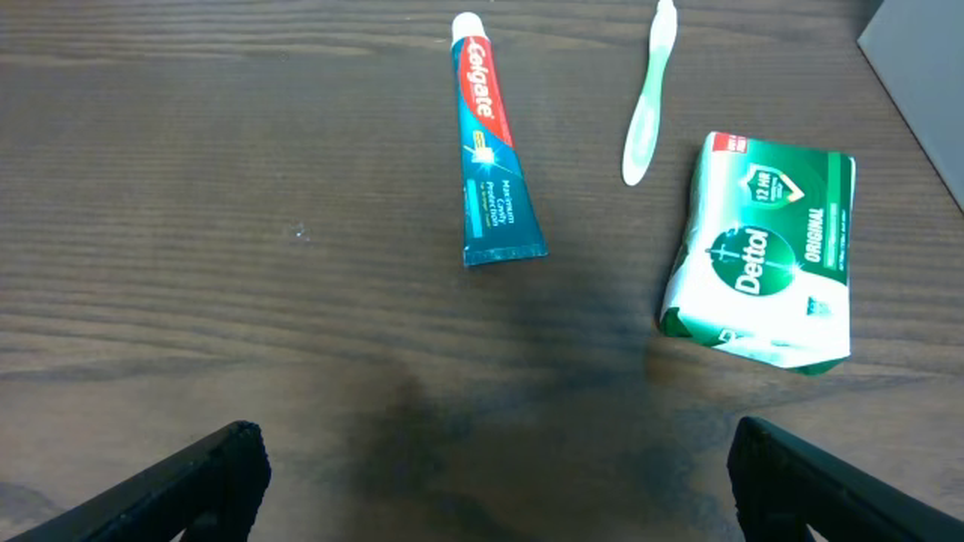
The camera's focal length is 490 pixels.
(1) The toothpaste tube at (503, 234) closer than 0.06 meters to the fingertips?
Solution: nope
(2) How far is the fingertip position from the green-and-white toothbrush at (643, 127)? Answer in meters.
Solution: 0.183
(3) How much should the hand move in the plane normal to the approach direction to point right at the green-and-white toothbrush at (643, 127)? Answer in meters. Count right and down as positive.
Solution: (0.074, -0.033)
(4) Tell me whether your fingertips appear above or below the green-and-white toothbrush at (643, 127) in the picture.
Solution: below
